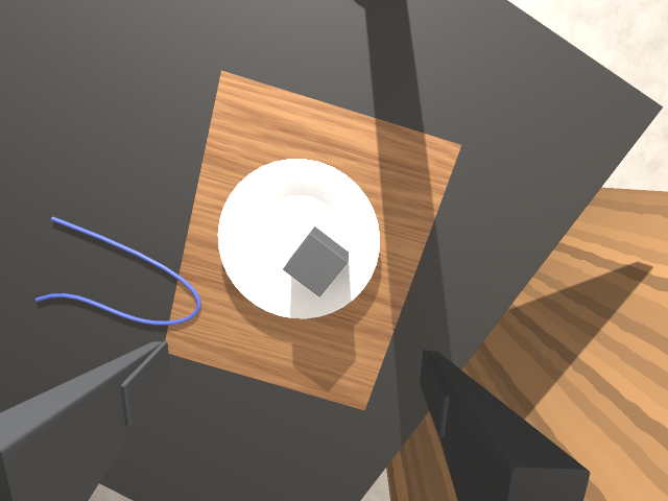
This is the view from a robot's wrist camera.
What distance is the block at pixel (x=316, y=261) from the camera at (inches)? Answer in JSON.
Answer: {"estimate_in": 16.1}
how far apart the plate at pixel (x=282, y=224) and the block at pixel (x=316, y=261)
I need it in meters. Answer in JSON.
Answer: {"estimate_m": 0.082}
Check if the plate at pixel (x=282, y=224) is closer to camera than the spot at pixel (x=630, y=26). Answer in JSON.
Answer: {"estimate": true}
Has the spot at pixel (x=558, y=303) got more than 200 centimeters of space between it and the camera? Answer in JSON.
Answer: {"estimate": false}
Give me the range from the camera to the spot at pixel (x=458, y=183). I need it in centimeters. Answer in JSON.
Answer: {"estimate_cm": 44.2}
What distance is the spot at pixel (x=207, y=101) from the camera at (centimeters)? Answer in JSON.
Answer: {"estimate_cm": 43.3}
